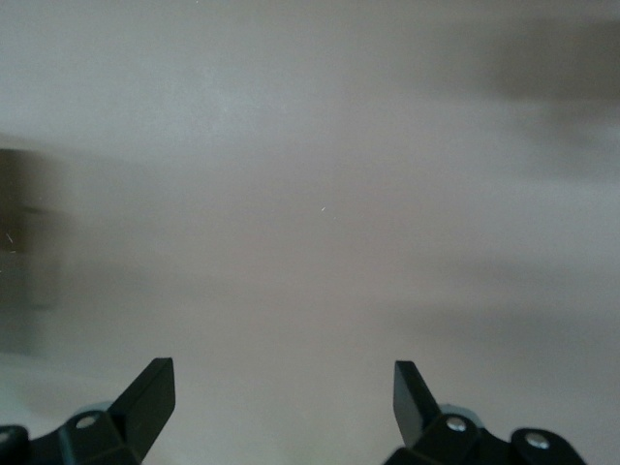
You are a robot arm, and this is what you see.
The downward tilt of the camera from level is 77 degrees.
